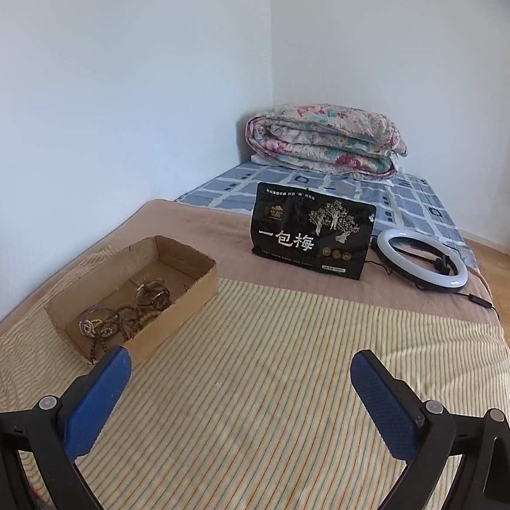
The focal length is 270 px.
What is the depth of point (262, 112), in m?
1.062
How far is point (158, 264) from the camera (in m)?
0.516
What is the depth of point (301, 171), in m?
1.137
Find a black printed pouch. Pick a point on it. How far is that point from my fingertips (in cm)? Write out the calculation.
Where the fingertips would meet: at (239, 344), depth ≈ 12.9 cm
Black printed pouch: at (312, 232), depth ≈ 49.0 cm
Forward = object depth − fingertip depth = 49.0 − 12.9 = 36.1 cm
Right of the fingertips ≈ 14.1 cm
Down from the fingertips ≈ -11.0 cm
Total distance = √(forward² + right² + down²) = √(36.1² + 14.1² + (-11.0)²) = 40.3 cm
